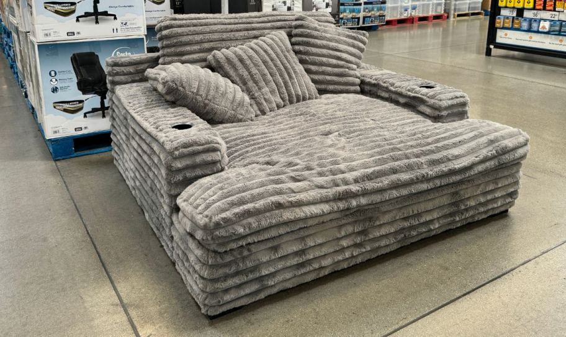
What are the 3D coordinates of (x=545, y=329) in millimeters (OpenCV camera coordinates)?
(870, 534, 1754)

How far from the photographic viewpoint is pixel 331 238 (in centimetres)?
194

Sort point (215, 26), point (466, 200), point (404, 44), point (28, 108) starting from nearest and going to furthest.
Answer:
point (466, 200) → point (215, 26) → point (28, 108) → point (404, 44)

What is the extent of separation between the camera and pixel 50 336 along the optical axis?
1.73 m

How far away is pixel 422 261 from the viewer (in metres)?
2.15

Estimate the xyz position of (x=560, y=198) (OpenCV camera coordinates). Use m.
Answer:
(1.42, 0.16, 2.72)

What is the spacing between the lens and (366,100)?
2957mm

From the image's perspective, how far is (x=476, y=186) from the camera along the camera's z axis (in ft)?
7.61

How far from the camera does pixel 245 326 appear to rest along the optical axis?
1762 mm

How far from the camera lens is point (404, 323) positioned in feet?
5.84

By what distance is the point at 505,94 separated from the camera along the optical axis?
491 cm

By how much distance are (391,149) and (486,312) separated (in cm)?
70

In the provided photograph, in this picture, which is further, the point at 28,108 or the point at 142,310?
the point at 28,108

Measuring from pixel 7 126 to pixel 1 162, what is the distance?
816mm

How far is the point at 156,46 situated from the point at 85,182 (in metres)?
1.68

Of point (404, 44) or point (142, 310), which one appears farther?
point (404, 44)

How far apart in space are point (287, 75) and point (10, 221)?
60.8 inches

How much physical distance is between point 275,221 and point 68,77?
6.74ft

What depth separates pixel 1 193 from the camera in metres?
2.82

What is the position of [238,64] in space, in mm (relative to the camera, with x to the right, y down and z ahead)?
(-230, -533, 2709)

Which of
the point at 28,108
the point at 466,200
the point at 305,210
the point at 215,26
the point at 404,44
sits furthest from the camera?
the point at 404,44

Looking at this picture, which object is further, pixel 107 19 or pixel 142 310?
pixel 107 19

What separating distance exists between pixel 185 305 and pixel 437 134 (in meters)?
1.28
